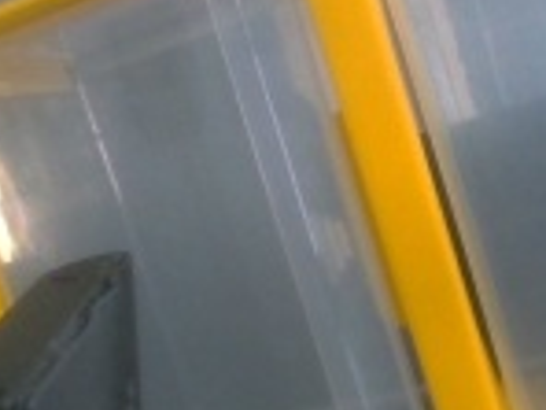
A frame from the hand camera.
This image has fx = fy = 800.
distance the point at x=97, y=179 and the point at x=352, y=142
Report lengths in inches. roughly 2.2in
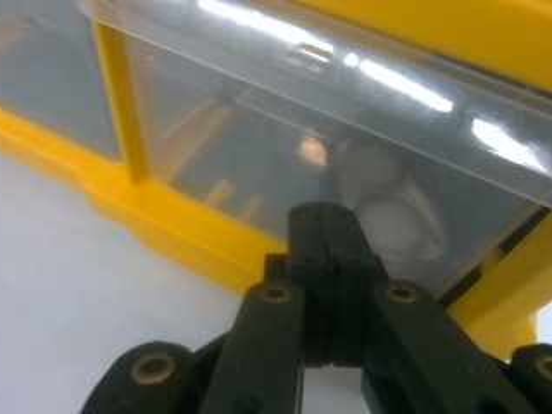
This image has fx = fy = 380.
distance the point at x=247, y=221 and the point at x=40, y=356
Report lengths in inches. roughly 3.2in
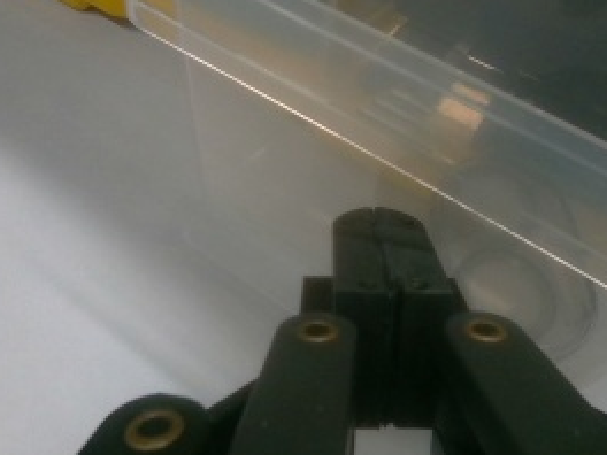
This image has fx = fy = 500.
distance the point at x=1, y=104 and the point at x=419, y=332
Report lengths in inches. roughly 7.9in
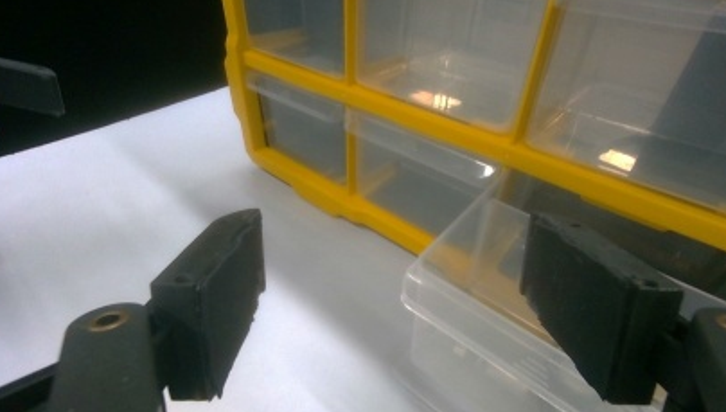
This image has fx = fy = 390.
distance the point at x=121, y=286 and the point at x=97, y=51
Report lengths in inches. roughly 13.1in
